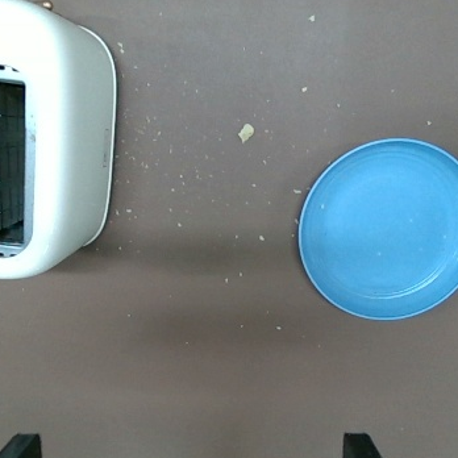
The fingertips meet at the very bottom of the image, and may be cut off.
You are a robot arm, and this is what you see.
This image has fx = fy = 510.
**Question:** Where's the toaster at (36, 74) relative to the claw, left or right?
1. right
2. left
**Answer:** 2

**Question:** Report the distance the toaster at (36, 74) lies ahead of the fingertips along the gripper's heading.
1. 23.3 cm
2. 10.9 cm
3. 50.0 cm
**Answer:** 1

